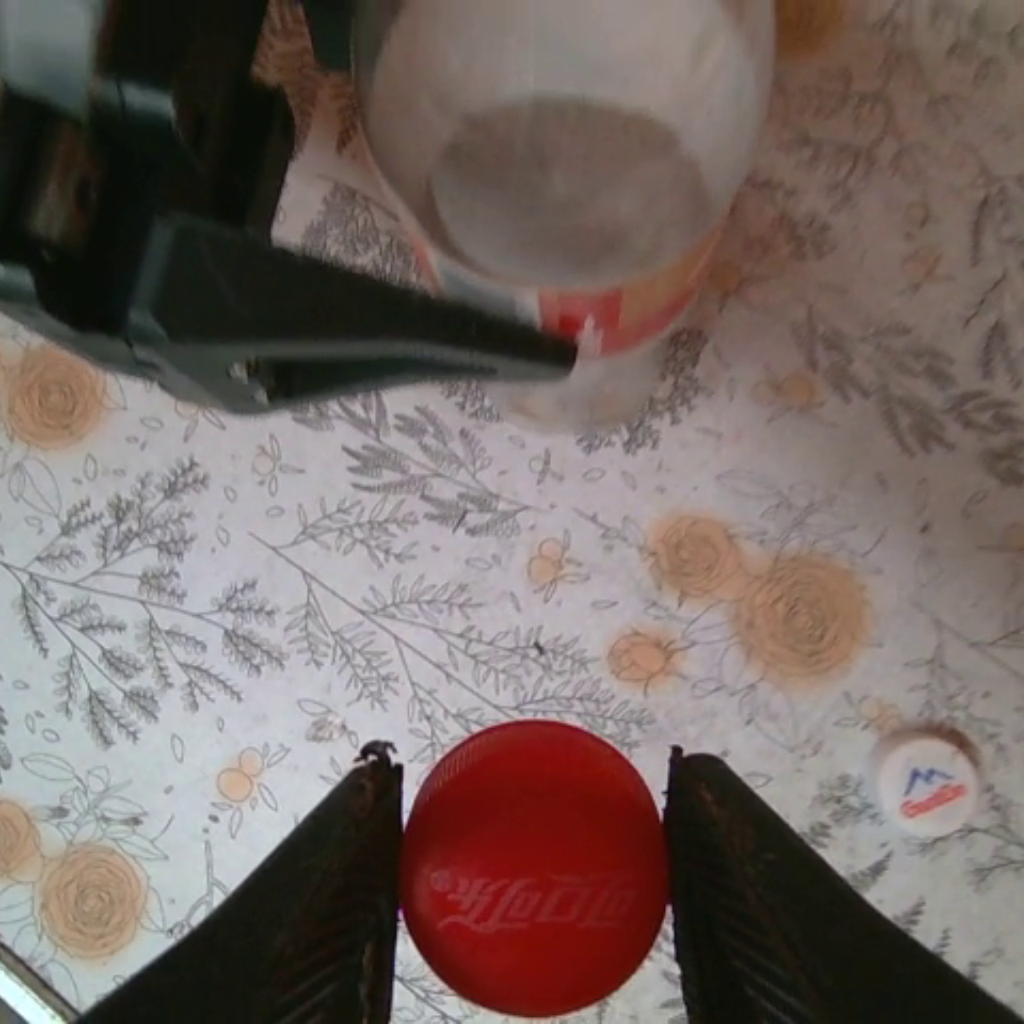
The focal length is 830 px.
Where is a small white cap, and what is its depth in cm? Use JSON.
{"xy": [926, 777], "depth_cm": 26.3}
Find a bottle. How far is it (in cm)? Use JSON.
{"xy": [570, 150], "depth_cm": 12.8}
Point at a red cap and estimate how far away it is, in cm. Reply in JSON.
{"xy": [532, 869], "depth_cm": 8.5}
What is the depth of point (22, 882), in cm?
29.1
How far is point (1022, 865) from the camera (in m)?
0.27
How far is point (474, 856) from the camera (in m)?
0.09
